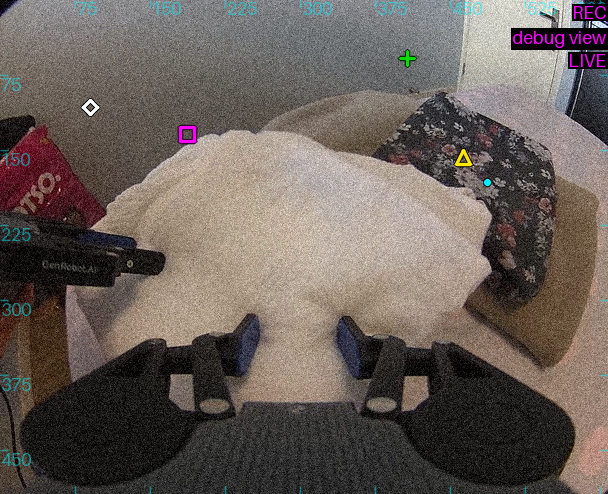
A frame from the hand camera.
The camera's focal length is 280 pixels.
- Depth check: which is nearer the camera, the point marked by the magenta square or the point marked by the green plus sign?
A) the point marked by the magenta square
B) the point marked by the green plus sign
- A)
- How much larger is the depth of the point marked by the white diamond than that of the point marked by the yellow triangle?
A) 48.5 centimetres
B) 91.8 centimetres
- A)
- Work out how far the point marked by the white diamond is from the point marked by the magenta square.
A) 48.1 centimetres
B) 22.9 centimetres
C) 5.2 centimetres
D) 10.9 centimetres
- A)
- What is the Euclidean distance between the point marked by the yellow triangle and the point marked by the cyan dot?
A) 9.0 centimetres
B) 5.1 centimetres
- B)
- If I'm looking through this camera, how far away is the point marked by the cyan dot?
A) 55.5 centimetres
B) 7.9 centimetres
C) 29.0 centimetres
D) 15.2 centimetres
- C)
